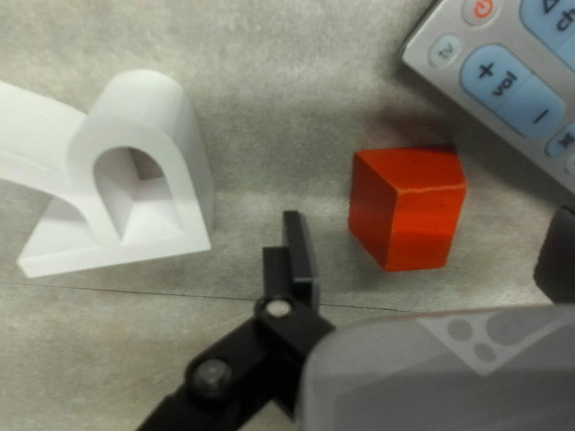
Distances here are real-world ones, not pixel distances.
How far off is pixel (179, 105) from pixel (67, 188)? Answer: 4.2 centimeters
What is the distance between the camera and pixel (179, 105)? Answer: 13.7 centimeters
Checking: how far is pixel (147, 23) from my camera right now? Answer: 13.4 centimeters
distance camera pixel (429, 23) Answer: 12.9 centimeters
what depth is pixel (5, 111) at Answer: 12.7 centimeters
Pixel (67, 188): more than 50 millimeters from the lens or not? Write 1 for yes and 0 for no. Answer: 1
